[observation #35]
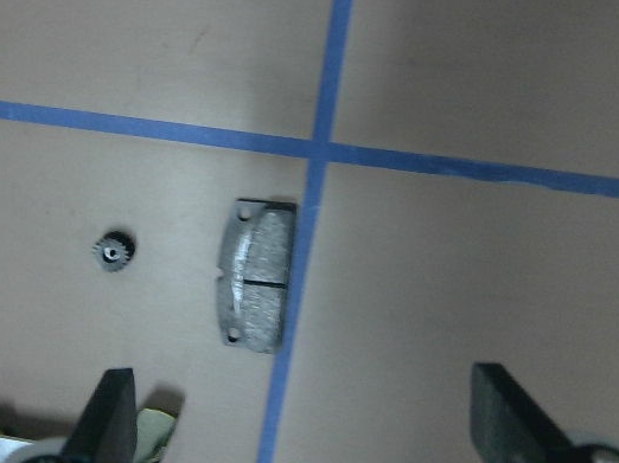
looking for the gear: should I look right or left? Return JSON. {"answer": "left"}
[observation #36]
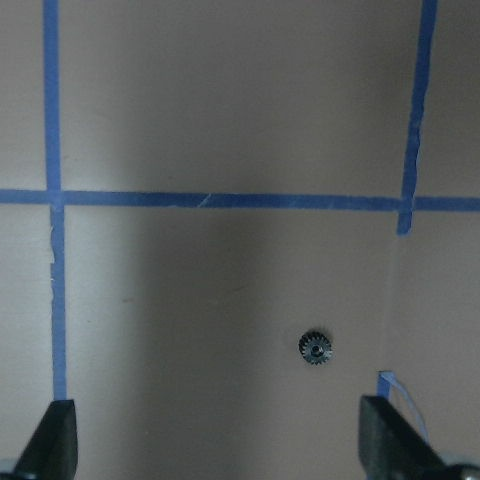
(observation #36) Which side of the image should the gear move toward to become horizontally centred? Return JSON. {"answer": "left"}
